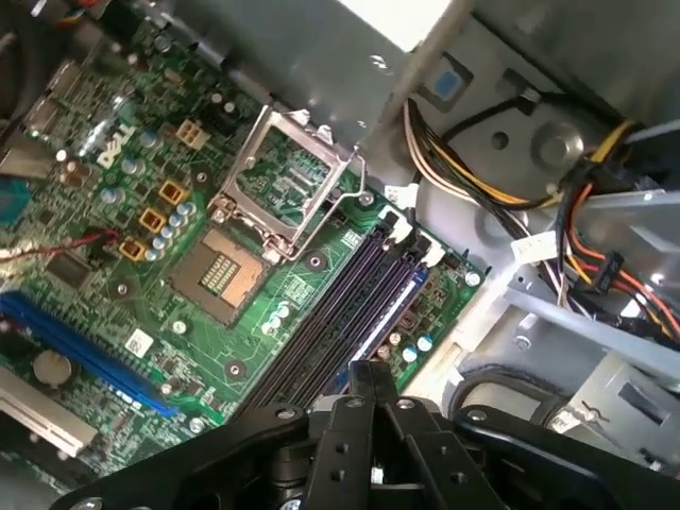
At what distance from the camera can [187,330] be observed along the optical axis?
0.228m

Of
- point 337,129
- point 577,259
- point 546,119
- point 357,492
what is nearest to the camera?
point 357,492

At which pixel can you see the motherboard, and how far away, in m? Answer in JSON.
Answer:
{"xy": [320, 250], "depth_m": 0.224}

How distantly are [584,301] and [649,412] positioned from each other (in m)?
0.056

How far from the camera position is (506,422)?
0.347ft

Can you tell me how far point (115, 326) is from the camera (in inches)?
8.92

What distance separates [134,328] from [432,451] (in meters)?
0.192

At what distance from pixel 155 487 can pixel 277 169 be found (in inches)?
6.61

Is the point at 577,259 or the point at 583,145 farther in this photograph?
the point at 583,145

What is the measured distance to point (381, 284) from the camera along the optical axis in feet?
0.724

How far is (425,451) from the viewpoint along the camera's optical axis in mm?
87

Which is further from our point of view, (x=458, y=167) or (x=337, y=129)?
(x=458, y=167)

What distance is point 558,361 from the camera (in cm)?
24.2

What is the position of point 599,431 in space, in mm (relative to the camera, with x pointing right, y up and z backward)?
(119, -79, -191)

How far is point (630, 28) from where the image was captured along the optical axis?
0.537 feet

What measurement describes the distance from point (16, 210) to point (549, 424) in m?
0.311

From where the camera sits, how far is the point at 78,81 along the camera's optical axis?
0.211 metres

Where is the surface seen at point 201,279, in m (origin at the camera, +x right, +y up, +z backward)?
(-0.075, -0.011, -0.224)
